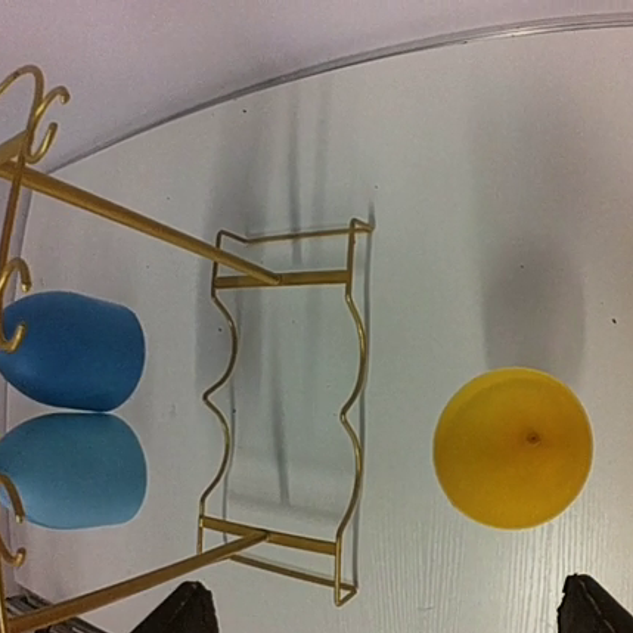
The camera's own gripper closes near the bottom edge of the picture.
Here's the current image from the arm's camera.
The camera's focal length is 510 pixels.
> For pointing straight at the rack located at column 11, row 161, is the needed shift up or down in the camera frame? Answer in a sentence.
I'd say up.
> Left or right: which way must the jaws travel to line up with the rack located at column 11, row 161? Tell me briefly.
Going by the photo, left.
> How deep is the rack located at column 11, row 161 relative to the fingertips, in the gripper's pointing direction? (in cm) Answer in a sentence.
It's 14.8 cm.
